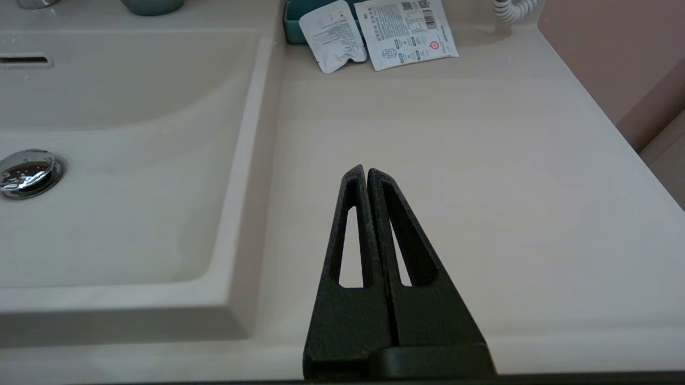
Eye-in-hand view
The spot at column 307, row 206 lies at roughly 30.6 centimeters from the camera.
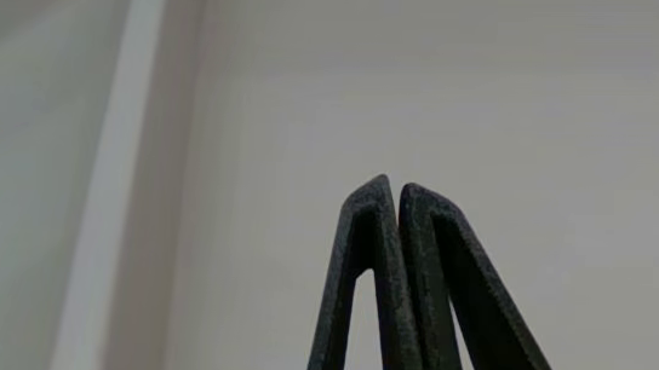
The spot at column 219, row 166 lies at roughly 34.0 centimeters from the camera.
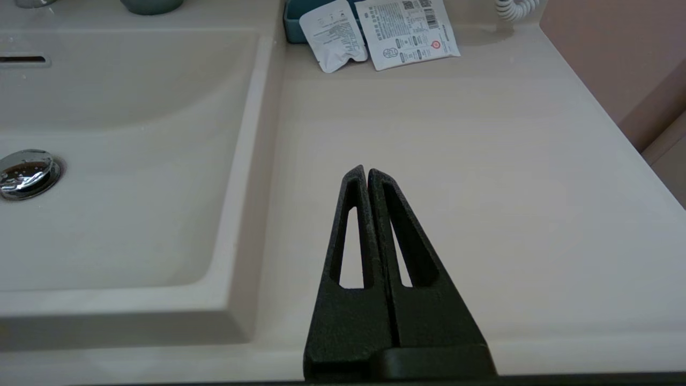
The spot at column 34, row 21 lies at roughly 38.8 centimeters from the camera.
